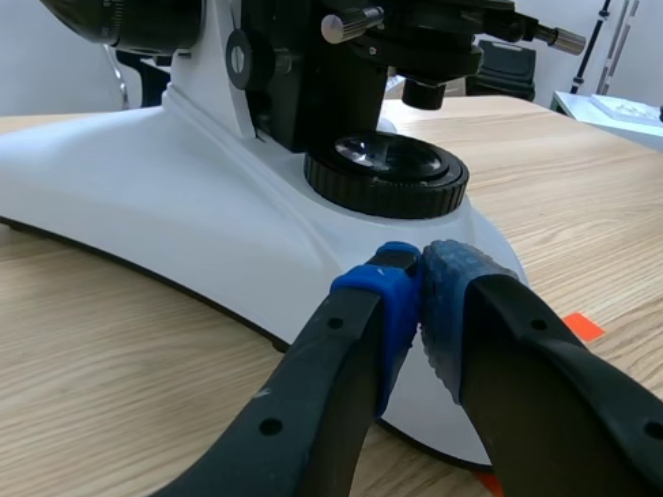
<question>Does the camera see the surface at (550, 153) from a shorter distance than the surface at (481, 381)? Reply YES or NO.</question>
<answer>NO.</answer>
<question>From the surface at (360, 372), how far is the surface at (523, 68) (inches)?</question>
<answer>86.3 inches.</answer>
<question>What's the distance from my viewpoint to the surface at (45, 164) (inches)?</question>
<answer>10.2 inches.</answer>
